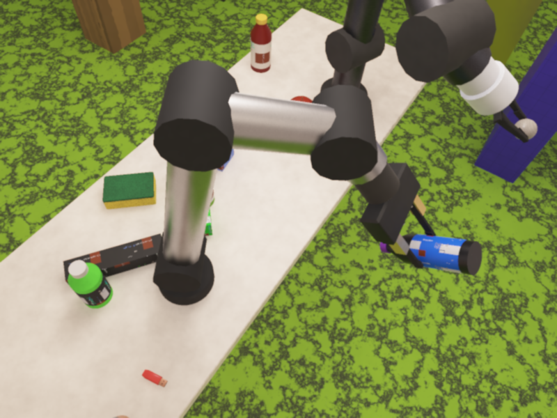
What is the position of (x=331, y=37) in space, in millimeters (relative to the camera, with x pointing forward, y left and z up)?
(1049, -129, 421)

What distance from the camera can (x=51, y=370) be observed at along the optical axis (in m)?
0.78

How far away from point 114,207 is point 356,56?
671mm

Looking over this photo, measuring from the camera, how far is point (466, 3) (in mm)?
641

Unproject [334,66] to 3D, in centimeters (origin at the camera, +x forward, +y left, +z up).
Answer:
(109.1, -14.3, 36.5)

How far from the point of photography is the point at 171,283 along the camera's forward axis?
2.609ft

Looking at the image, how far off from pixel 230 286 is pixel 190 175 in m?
0.40

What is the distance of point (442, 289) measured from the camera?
1772 mm

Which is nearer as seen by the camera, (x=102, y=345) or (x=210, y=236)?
(x=102, y=345)

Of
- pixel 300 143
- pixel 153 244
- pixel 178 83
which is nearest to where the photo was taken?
pixel 178 83

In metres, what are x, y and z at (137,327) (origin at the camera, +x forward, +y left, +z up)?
(0.832, 0.275, -0.232)

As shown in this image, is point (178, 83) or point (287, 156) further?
point (287, 156)

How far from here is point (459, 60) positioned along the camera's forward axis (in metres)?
0.64

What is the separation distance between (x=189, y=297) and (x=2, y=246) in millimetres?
1358

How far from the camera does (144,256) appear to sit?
34.64 inches

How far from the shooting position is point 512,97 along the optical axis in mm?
716

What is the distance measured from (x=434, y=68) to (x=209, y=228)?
54.4cm

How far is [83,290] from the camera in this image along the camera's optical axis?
0.78m

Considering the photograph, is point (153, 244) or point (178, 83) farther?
point (153, 244)

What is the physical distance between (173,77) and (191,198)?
0.545 ft

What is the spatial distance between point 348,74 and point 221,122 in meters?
0.73

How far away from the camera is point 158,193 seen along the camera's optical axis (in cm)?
101.2

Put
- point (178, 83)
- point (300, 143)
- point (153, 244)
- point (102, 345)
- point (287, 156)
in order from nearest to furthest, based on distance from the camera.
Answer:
point (178, 83) < point (300, 143) < point (102, 345) < point (153, 244) < point (287, 156)
